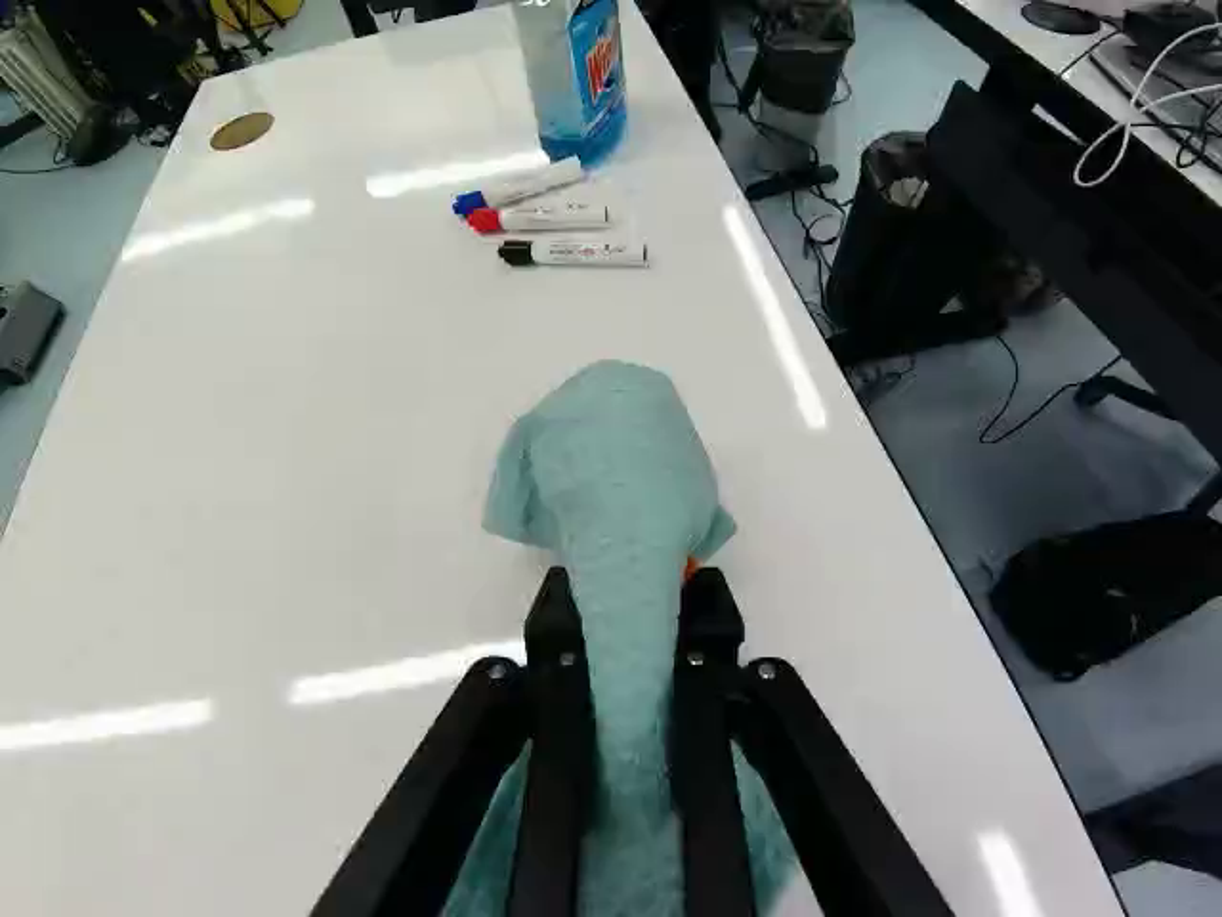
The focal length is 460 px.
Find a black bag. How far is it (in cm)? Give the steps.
Position in the image: (1079, 597)
Edges: (1088, 530), (1144, 638)
Size in the image = sqrt((1144 - 1088)^2 + (638 - 530)^2) = 122 px
Physical size: about 20.0 cm
Distance = focal length * physical size / size in the image = 460 * 20.0 / 122 = 75.4 cm
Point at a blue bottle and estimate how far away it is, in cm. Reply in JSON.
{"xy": [569, 37], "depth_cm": 34.5}
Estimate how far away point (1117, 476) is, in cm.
106.1
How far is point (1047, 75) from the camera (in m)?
0.460
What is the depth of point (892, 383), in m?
1.223
